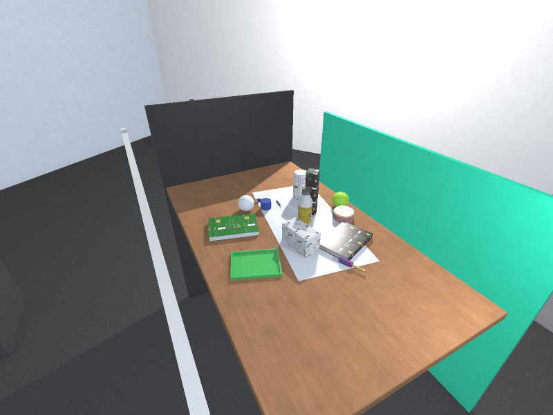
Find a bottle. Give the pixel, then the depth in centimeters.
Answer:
(305,207), 110.2 centimeters

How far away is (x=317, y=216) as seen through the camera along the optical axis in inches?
47.68

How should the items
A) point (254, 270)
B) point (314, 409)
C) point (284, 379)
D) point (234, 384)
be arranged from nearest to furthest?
point (314, 409) → point (284, 379) → point (254, 270) → point (234, 384)

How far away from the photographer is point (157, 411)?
4.280ft

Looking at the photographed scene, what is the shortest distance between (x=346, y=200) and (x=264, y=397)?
0.808 meters

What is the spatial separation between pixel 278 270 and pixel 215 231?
0.992 feet

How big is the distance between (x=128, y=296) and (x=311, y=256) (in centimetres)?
140.4

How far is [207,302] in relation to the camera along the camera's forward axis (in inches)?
71.36

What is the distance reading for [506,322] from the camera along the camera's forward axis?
104.7 centimetres

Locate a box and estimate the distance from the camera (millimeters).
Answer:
[301, 236], 979 millimeters

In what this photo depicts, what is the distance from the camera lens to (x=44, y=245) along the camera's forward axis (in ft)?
7.534

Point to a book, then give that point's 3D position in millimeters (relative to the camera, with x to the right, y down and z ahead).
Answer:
[345, 241], at (242, 118, 1044)

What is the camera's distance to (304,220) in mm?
1133

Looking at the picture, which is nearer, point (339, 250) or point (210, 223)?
point (339, 250)

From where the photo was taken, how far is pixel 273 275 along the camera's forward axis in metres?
0.923

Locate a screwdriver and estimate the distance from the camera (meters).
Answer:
(349, 263), 0.950 meters

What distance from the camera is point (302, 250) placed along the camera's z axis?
99.9cm

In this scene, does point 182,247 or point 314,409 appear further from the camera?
point 182,247

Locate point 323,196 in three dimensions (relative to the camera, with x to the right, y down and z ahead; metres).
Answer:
(0.213, -0.049, 1.354)

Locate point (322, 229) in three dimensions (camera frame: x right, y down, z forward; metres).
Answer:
(0.176, 0.083, 1.138)

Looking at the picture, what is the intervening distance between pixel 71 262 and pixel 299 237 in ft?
6.370
